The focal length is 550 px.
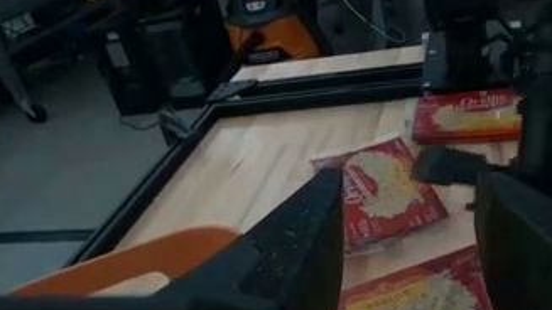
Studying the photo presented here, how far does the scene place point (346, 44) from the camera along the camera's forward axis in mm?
3252

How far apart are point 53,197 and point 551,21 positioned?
282.0cm

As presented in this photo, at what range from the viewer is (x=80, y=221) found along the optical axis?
100.43 inches

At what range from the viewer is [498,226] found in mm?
87

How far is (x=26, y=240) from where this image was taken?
8.389 ft

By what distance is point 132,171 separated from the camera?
284.7 centimetres

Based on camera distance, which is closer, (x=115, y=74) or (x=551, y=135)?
(x=551, y=135)

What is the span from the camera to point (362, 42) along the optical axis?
323.2cm

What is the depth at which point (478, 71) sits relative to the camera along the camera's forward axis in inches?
26.20

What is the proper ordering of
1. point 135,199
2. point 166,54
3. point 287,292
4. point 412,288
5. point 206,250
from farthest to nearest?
point 166,54 → point 135,199 → point 412,288 → point 206,250 → point 287,292

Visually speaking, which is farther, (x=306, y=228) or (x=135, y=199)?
(x=135, y=199)

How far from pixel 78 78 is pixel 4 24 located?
712mm

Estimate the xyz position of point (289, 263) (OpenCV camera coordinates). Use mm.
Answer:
(2, 13, 69)

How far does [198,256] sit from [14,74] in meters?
3.749

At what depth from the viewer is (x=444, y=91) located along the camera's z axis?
0.679 metres

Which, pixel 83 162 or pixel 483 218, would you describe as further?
pixel 83 162

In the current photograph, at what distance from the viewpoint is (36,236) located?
255.8cm

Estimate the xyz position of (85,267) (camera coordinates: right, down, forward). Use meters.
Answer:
(-0.113, 0.067, 0.362)

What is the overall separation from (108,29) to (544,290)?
11.336 ft

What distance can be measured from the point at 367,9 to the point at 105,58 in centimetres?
158.5

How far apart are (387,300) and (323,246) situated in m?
0.369

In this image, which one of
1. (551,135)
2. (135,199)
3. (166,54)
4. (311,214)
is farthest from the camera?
(166,54)

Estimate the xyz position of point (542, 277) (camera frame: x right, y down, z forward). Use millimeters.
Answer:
(37, 17, 72)
